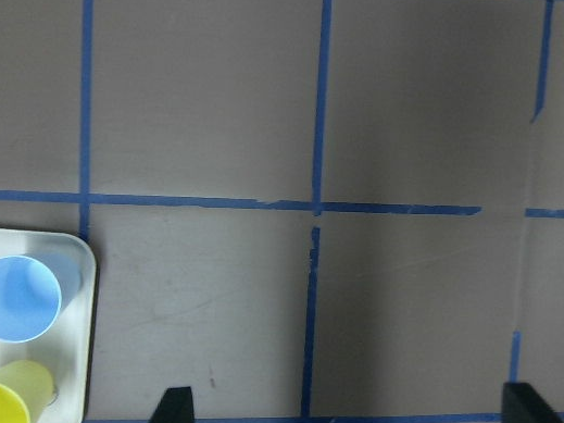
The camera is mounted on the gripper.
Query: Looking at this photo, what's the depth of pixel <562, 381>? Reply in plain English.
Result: The image puts pixel <562, 381> at a depth of 22.6 inches.
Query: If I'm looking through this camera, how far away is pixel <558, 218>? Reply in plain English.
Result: The camera sees pixel <558, 218> at a depth of 22.0 inches.
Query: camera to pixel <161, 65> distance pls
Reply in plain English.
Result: The camera is separated from pixel <161, 65> by 20.4 inches.
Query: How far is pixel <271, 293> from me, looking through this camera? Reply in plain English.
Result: Pixel <271, 293> is at a depth of 21.4 inches.
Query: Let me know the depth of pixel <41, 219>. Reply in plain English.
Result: Judging by eye, pixel <41, 219> is 20.6 inches from the camera.
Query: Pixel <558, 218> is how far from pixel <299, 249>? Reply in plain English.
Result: The 3D distance between pixel <299, 249> and pixel <558, 218> comes to 11.7 inches.
